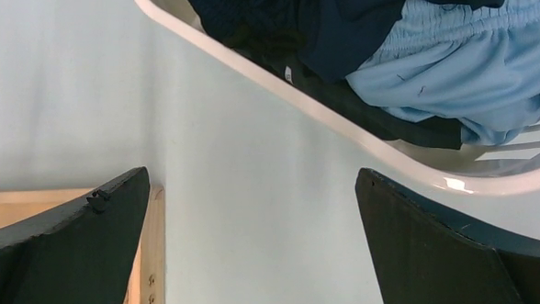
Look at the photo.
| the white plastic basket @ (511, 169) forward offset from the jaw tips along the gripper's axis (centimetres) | 4.9 |
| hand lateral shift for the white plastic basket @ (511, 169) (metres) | right: 0.170 |
